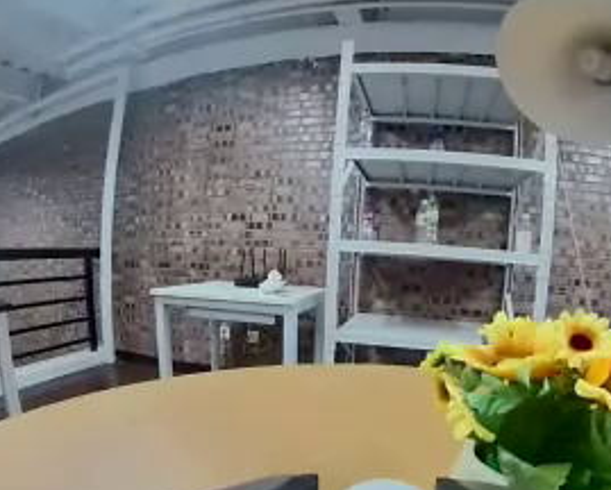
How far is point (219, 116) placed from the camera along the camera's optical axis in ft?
8.91

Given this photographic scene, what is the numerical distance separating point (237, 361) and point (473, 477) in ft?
8.40

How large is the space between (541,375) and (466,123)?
2.20 meters

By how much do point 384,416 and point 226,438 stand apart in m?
0.20

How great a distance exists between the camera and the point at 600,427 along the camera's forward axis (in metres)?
0.11

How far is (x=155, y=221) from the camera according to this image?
2.88m

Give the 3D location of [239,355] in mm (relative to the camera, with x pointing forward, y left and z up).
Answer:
(2525, 517, -815)

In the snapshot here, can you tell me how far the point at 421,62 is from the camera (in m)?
2.19

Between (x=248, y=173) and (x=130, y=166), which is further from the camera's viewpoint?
(x=130, y=166)

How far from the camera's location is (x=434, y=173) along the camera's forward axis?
5.679 feet

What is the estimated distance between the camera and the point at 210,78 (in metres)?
2.79

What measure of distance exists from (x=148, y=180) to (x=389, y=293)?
7.272ft

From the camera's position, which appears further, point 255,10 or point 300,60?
point 300,60

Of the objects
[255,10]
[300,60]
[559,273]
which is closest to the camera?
[559,273]

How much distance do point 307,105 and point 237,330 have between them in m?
1.71

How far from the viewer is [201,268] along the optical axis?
2693 mm

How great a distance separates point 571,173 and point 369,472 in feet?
7.59

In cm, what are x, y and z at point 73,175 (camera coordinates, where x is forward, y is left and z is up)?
(336.1, 238.2, 76.0)

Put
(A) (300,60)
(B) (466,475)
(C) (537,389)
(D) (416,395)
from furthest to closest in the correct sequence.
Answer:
1. (A) (300,60)
2. (D) (416,395)
3. (B) (466,475)
4. (C) (537,389)

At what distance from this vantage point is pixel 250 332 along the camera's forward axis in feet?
8.19

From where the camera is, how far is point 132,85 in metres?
3.08

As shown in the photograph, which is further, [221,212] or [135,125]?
[135,125]

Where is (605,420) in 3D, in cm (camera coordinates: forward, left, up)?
(10.8, -14.1, -8.1)
